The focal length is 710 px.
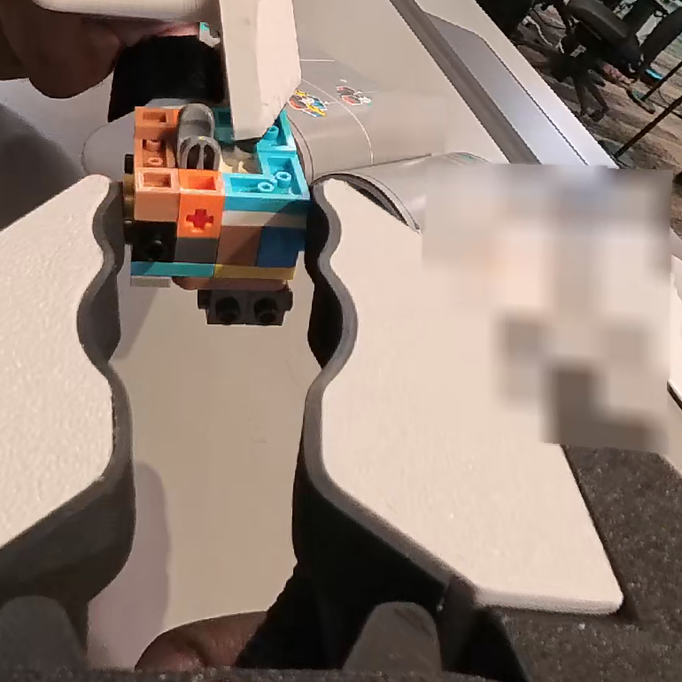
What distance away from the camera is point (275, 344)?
0.261m

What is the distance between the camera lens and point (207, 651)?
0.582ft

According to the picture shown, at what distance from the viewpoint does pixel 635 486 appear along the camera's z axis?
82 mm

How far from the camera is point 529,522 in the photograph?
0.077 m

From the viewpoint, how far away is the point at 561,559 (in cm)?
7.4

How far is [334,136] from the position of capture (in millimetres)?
339

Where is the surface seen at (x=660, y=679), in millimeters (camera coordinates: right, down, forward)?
(24, 26, 68)

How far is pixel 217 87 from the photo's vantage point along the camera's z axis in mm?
204

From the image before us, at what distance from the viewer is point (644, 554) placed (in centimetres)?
7.6

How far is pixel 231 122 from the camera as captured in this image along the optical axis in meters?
0.137
